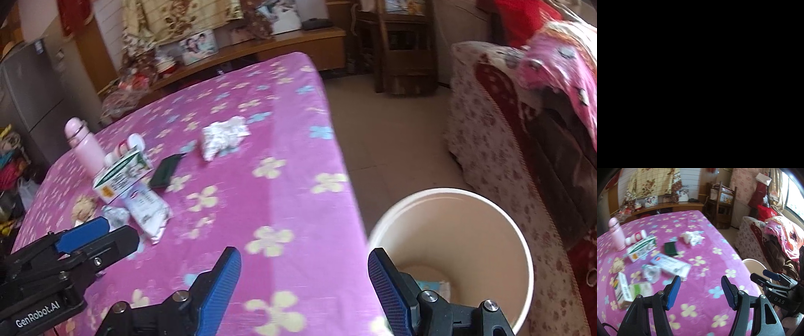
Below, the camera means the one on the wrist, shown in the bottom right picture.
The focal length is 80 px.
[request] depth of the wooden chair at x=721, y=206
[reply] 115.9 centimeters
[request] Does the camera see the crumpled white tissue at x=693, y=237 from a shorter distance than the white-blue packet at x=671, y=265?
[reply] No
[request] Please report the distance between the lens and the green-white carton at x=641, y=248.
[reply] 21.4 centimeters
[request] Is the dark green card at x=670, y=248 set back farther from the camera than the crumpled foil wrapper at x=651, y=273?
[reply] Yes
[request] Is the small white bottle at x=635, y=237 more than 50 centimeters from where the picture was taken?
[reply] No
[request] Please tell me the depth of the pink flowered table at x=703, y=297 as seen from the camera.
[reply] 17.9 centimeters
